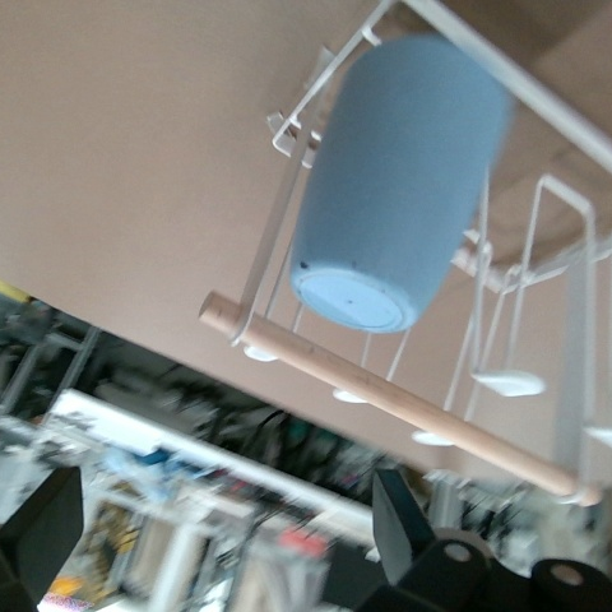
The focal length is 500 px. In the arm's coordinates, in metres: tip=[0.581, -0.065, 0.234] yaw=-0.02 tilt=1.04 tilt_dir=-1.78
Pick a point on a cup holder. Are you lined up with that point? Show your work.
Cup holder: pixel (397, 397)
Where the gripper would land if lowered straight down: (296, 287)
Offset right in the image ~ 0.058 m
Offset up in the image ~ -0.061 m
Image right, in the arm's axes = (cos(yaw), sin(yaw)) = (cos(-0.02), sin(-0.02)) = (1.000, -0.020)
Image up, in the arm's axes = (-sin(yaw), cos(yaw)) = (0.020, 1.000)
Move = offset right * image right + offset up * image up = 0.058 * (1.000, -0.020) + (-0.061) * (0.020, 1.000) = (0.057, -0.062) m
Target = tip + move = (0.581, -0.065) + (0.057, -0.062) = (0.638, -0.127) m
Distance to move = sqrt(0.057**2 + (-0.062)**2) = 0.084 m
Lined up (within 0.02 m)? 0.084 >= 0.02, so no
